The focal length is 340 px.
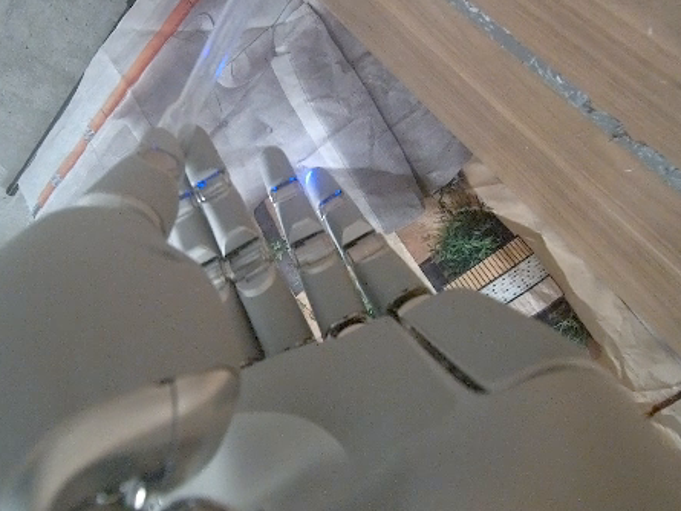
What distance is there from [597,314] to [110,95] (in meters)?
0.999

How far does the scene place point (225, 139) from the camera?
651mm

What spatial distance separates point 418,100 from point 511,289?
0.972ft

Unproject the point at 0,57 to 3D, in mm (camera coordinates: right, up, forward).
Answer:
(-747, 403, 648)

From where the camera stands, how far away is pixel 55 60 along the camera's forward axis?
0.728 metres

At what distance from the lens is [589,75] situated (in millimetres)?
238

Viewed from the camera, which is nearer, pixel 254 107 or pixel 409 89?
pixel 409 89

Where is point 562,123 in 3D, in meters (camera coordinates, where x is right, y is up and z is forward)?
(0.168, 0.095, 0.299)

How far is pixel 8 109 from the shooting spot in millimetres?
723

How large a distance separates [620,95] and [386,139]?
37.1 cm

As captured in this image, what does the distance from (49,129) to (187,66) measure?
19.04 inches

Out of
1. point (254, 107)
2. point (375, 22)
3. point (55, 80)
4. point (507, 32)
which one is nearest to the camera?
point (507, 32)

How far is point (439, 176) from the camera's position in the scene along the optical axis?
0.543 m

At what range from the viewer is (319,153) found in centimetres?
61.8

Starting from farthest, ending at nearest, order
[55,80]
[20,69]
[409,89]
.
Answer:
[55,80], [20,69], [409,89]

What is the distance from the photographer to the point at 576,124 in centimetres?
28.7

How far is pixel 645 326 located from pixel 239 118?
0.663 metres

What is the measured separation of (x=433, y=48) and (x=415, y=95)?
17.3cm

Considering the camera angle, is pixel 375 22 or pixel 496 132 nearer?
pixel 496 132

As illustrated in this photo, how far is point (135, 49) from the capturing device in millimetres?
730

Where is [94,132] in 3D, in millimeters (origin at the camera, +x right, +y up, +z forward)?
(-610, 281, 763)

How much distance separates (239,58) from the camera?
0.649m

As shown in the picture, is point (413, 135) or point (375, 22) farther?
point (413, 135)
